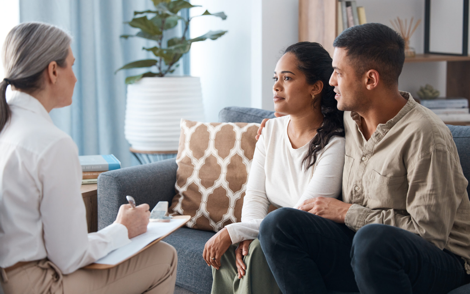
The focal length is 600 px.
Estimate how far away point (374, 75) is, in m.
1.73
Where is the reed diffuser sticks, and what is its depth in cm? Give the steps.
Location: (405, 32)
Opposite edges: (397, 16), (411, 56)
Span in pixels = √((411 − 397)² + (56 − 16)²) = 42 px
True span ≈ 21.3 cm
Depth = focal length × true span / span in pixels = 600 × 21.3 / 42 = 304.3 cm
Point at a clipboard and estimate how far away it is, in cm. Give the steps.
Location: (149, 244)
Opposite edges: (82, 268), (190, 218)
Span in pixels = √((190 − 82)² + (268 − 218)²) = 119 px
True span ≈ 30.6 cm
Depth = focal length × true span / span in pixels = 600 × 30.6 / 119 = 154.3 cm
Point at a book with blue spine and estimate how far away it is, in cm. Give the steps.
Location: (99, 162)
Opposite edges: (80, 162), (120, 162)
Span in pixels = 120 − 80 = 40 px
True span ≈ 15.6 cm
Depth = focal length × true span / span in pixels = 600 × 15.6 / 40 = 234.0 cm
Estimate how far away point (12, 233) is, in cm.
148.0
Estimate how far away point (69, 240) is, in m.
1.50
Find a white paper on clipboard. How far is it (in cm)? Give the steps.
Location: (141, 241)
Opposite edges: (95, 263), (185, 218)
Span in pixels = √((185 − 95)² + (263 − 218)²) = 101 px
True span ≈ 27.6 cm
Depth = focal length × true span / span in pixels = 600 × 27.6 / 101 = 164.0 cm
